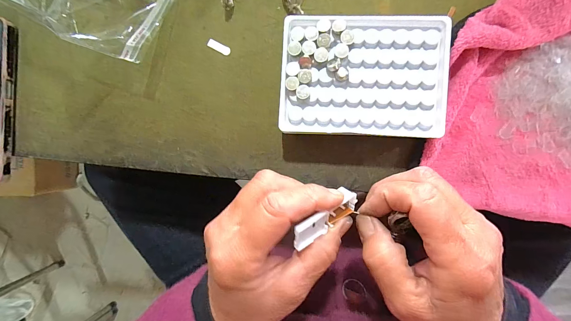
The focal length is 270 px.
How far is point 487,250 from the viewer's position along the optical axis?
0.153 meters

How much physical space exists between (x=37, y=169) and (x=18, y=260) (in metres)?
0.478

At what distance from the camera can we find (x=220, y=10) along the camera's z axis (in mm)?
263

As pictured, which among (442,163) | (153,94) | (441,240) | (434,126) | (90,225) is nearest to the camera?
(441,240)

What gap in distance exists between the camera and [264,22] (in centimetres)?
25.9

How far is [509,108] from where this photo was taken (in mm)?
235

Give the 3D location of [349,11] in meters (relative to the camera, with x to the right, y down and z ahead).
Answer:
(0.059, -0.136, 0.251)

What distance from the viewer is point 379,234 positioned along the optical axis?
183mm

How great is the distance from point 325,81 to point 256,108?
72 mm

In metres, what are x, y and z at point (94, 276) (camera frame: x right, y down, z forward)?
(-0.740, 0.447, 1.062)

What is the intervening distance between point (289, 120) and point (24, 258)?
1.411m

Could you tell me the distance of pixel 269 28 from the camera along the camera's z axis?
25.8cm

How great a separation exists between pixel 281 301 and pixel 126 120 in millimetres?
225

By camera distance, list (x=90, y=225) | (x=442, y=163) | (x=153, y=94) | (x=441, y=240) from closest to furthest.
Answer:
(x=441, y=240)
(x=442, y=163)
(x=153, y=94)
(x=90, y=225)

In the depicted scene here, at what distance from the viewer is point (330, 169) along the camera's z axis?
0.838ft

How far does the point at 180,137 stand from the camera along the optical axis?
0.881ft

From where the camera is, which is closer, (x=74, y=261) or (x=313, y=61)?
(x=313, y=61)

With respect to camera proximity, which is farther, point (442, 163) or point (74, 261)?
point (74, 261)

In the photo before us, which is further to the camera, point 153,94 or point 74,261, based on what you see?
point 74,261

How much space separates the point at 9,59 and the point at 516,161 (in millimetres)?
488

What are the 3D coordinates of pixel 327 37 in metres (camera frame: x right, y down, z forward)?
(0.033, -0.098, 0.219)

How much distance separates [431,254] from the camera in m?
0.162

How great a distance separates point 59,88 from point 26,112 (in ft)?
0.150
